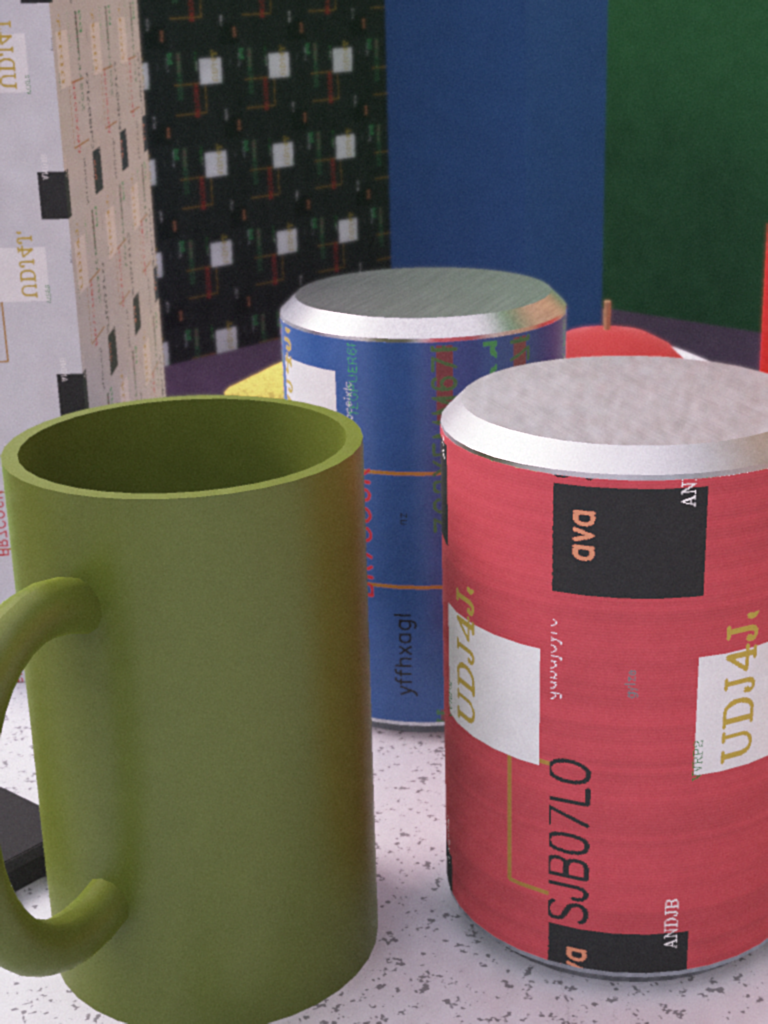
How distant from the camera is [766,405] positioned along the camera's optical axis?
0.970 feet

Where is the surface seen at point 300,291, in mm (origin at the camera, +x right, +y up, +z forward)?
(-22, 57, 410)

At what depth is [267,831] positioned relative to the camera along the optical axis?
0.943 ft

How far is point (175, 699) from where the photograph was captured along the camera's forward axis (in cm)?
27.5

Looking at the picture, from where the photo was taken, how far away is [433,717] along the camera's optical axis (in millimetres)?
406

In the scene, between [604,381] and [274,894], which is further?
[604,381]

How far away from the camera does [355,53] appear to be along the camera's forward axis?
357.4cm

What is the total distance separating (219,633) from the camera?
0.272 metres

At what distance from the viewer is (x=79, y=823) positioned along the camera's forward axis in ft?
0.955

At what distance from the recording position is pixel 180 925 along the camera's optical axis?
29.0 centimetres

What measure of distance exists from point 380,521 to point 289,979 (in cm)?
12.7

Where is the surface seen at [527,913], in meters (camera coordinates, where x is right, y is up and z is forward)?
(0.028, -0.079, 0.308)

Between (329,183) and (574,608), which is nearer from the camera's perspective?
(574,608)

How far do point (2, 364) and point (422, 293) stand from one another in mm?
112

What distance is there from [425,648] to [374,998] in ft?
0.364

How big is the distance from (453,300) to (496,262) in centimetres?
221.3
